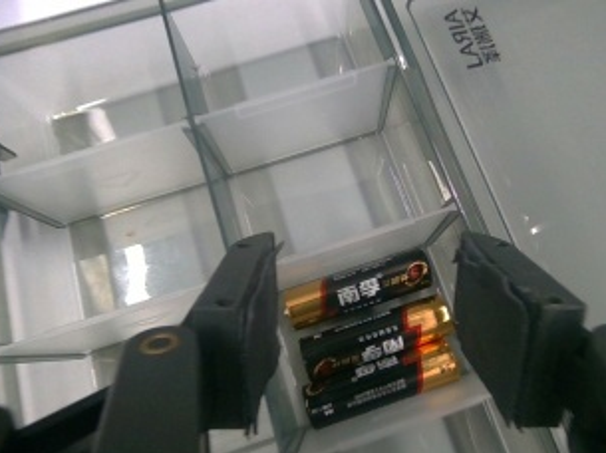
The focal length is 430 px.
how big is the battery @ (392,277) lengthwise 5 cm
